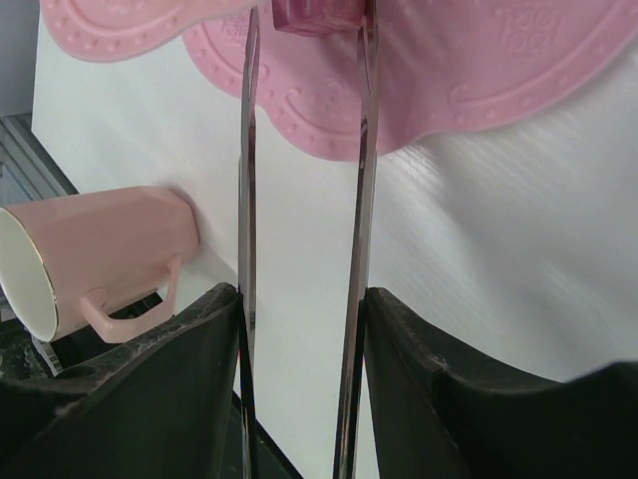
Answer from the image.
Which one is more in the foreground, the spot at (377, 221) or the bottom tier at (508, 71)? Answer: The bottom tier at (508, 71).
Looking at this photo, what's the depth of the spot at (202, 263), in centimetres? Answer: 32.4 cm.
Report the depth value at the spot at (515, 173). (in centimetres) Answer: 17.8 cm.
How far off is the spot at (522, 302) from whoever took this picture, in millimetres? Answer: 191 mm.
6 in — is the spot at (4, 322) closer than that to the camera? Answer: No.
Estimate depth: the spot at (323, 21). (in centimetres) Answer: 16.7 cm.
